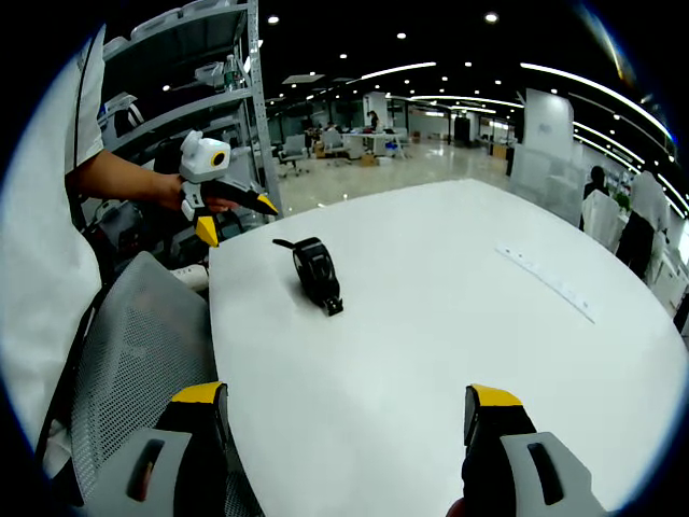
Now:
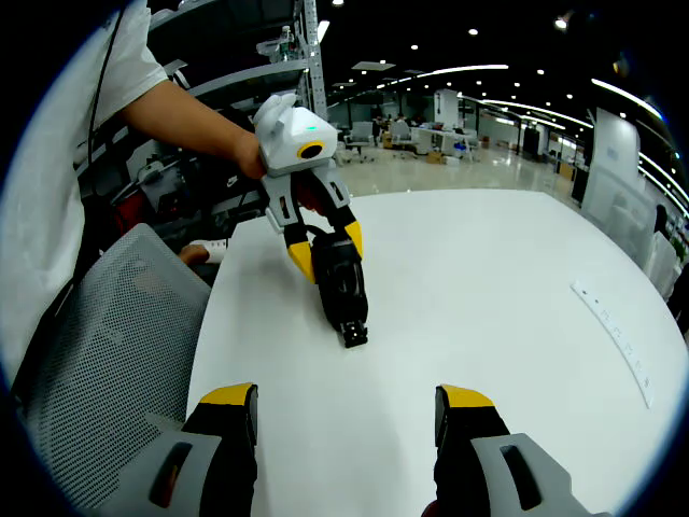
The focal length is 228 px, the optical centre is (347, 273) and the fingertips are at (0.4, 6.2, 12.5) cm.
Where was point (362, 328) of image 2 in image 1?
[338, 300]
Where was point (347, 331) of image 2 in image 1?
[328, 304]
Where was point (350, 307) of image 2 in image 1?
[327, 286]
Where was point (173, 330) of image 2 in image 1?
[187, 339]
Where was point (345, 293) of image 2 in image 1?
[323, 277]
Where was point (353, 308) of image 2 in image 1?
[329, 286]
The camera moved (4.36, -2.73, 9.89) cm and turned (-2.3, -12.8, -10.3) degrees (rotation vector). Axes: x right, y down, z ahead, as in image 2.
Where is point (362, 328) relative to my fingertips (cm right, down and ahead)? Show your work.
Match in image 1: (338, 300)
Lens distortion: small
With the camera's turn undone = (338, 300) rotated by (2.3, 12.8, 10.3) degrees = (385, 294)
Parallax in y = 294 - 328 = -34 px
Pixels from centre = 294 - 273 = 21 px
Depth = (focal length × move down - pixels from centre × move ahead) / parallax = (228 × (-2.73) - 21 × 9.89) / (-34) = (-622.44 - 207.69) / (-34) = -830.13 / (-34) = 24.4 cm
Right of the camera = (x - centre x) × depth / focal length = (362 - 347) × 24.4 / 228 = 1.6 cm
Down from the camera = (y - centre y) × depth / focal length = (328 - 273) × 24.4 / 228 = 5.9 cm
From the fingertips = (right, down, depth) - fingertips = (1.6, 5.9, 24.4) - (0.4, 6.2, 12.5) = (1.2, -0.3, 11.9) cm
If I closed now, would that point be between the fingertips? no
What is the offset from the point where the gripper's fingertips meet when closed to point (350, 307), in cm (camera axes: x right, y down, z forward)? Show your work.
Match in image 1: (327, 286)
Lens distortion: small
With the camera's turn undone = (327, 286) rotated by (2.3, 12.8, 10.3) degrees = (377, 278)
Parallax in y = 278 - 307 = -29 px
Pixels from centre = 278 - 273 = 5 px
Depth = (focal length × move down - pixels from centre × move ahead) / parallax = (228 × (-2.73) - 5 × 9.89) / (-29) = (-622.44 - 49.45) / (-29) = -671.89 / (-29) = 23.2 cm
Right of the camera = (x - centre x) × depth / focal length = (350 - 347) × 23.2 / 228 = 0.3 cm
Down from the camera = (y - centre y) × depth / focal length = (307 - 273) × 23.2 / 228 = 3.5 cm
From the fingertips = (right, down, depth) - fingertips = (0.3, 3.5, 23.2) - (0.4, 6.2, 12.5) = (-0.1, -2.7, 10.7) cm
If I closed now, would that point be between the fingertips? no
